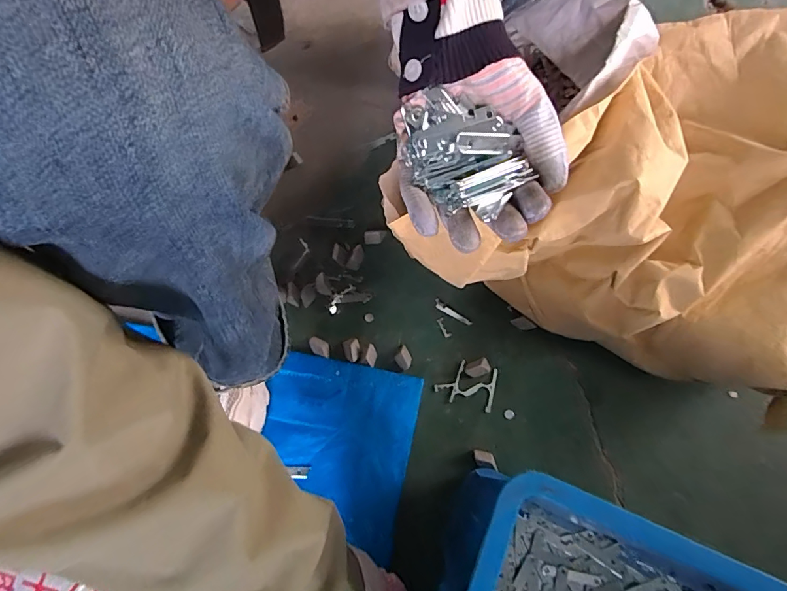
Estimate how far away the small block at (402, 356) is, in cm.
54.4
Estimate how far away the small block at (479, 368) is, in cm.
53.9
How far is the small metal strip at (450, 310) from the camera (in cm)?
56.4
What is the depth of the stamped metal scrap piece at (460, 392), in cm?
53.9
